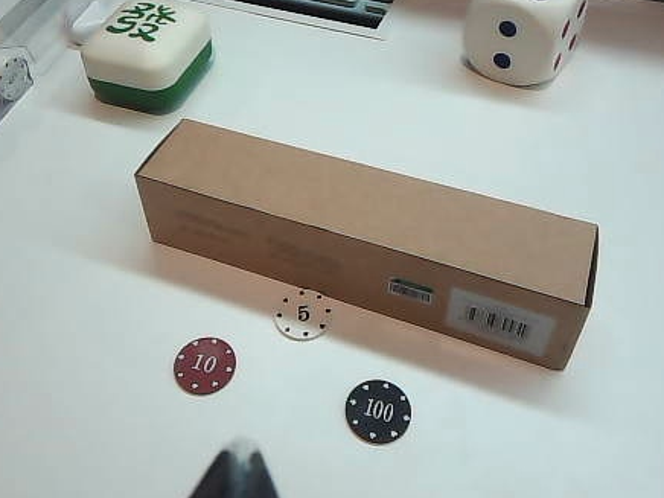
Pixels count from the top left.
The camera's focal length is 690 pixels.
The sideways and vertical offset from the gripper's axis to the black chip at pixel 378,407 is 2 inches to the right and 10 inches down.
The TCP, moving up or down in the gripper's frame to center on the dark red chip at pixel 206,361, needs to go 10 inches down.
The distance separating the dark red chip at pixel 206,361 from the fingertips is 14 inches.
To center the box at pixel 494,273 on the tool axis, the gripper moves 4 inches to the right and 7 inches down.
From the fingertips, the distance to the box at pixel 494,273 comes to 13 inches.
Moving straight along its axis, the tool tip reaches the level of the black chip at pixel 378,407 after 9 inches.
